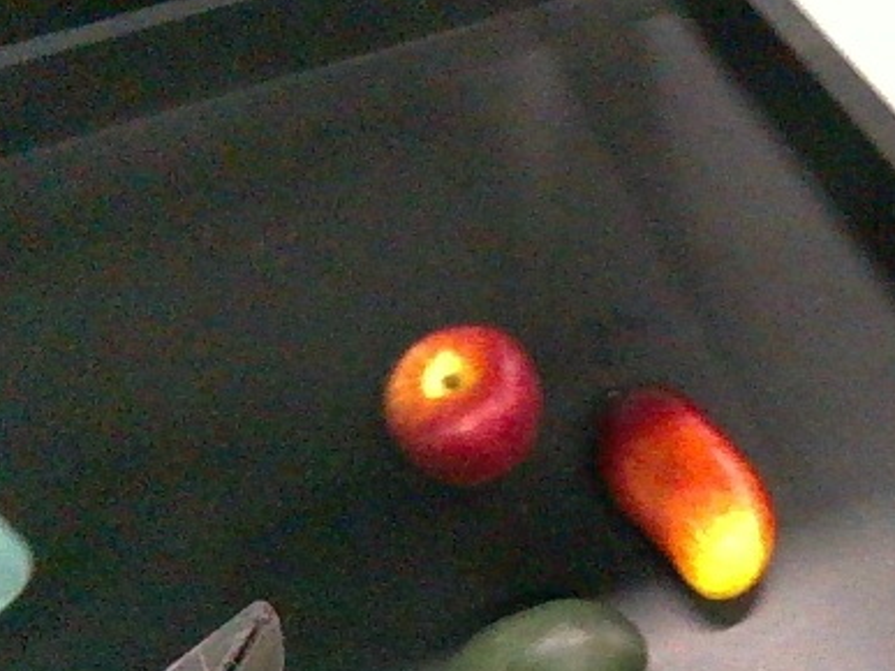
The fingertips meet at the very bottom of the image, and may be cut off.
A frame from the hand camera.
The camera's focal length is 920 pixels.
tool-frame planar gripper move to the green fruit at <542, 669>	2.6 cm left and 20.4 cm down
the apple lateral side vs the fingertips	Left
the elongated red-and-yellow fruit at <688, 491> left or right of hand	Right
